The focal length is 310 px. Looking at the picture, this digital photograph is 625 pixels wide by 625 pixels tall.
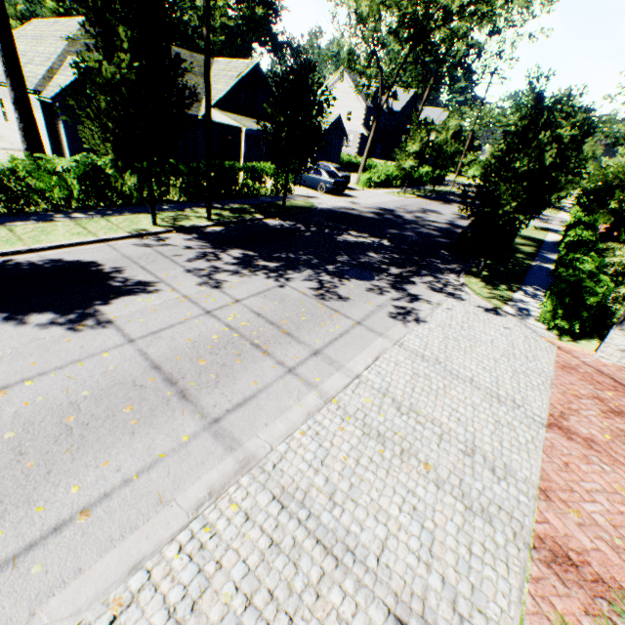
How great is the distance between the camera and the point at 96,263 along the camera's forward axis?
28.7 ft

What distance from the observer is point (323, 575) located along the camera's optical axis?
341 centimetres

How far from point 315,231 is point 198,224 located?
517 centimetres

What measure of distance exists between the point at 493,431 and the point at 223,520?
4762 millimetres

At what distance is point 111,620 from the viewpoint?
114 inches

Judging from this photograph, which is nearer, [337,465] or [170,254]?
[337,465]

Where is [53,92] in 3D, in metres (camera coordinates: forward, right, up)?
(16.38, -13.59, 11.54)

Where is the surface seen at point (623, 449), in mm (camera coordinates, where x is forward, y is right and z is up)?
(5566, 5540, -2444)

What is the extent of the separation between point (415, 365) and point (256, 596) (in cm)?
498

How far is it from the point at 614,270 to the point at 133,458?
19010 millimetres

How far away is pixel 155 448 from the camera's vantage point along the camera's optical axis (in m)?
4.38

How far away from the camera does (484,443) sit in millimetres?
5367

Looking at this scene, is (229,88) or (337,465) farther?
(229,88)

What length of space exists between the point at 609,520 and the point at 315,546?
4232 mm

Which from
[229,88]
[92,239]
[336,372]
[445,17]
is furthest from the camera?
[229,88]

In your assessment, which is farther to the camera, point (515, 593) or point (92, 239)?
point (92, 239)

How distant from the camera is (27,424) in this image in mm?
4391

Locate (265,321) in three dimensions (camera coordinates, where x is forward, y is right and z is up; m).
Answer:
(7.53, -1.14, -0.22)

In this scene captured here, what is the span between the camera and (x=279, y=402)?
5.43m

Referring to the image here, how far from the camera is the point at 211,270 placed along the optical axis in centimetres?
942

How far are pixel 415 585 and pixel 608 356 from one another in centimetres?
822

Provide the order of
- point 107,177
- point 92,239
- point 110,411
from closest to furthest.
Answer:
1. point 110,411
2. point 92,239
3. point 107,177

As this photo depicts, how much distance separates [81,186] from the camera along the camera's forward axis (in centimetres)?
1162
